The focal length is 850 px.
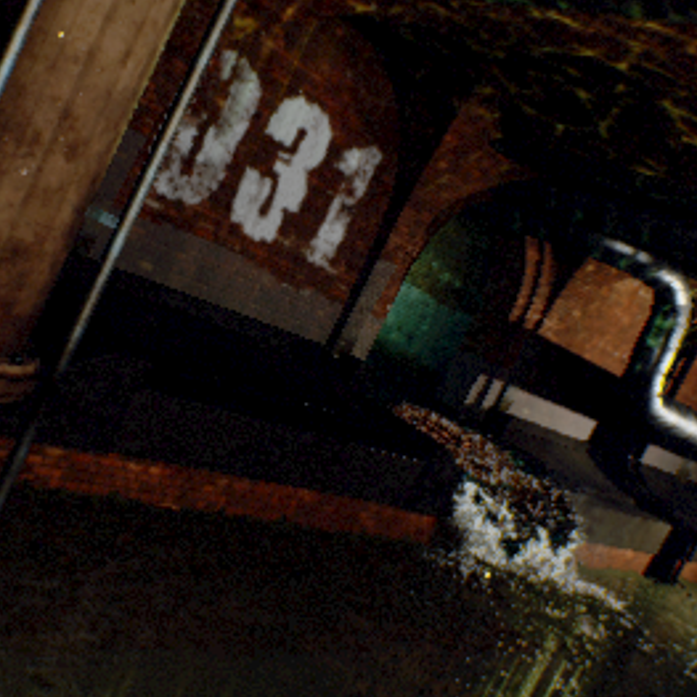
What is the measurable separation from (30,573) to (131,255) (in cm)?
389

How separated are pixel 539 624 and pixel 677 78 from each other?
37.3 feet

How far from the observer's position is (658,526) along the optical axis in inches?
730

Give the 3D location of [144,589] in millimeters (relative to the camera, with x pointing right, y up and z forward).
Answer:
(-2294, -2613, 9232)

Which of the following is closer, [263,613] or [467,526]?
[263,613]

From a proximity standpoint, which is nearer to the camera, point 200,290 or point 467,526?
point 200,290

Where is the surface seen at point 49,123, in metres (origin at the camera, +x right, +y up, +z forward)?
(-1.67, 1.24, 4.40)

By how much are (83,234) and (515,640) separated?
11.2 metres

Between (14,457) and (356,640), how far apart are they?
8.59 meters

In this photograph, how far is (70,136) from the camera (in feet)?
14.7

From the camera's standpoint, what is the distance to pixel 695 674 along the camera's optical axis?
1829 cm

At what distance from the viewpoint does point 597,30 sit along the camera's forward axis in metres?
7.59

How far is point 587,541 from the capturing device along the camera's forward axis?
16.7 meters

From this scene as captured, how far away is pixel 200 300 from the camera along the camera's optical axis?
35.8 ft

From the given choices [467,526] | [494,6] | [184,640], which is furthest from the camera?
[467,526]

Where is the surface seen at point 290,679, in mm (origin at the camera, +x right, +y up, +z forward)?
(-903, -4457, 11857)

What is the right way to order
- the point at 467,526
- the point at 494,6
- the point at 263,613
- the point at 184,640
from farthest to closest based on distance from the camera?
1. the point at 467,526
2. the point at 263,613
3. the point at 184,640
4. the point at 494,6

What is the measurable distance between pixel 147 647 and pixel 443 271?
35.2 feet

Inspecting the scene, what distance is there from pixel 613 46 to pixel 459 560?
870cm

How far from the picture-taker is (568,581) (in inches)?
662

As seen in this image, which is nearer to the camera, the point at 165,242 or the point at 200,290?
the point at 165,242

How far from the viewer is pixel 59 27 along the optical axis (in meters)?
4.30

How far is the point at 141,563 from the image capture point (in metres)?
9.04
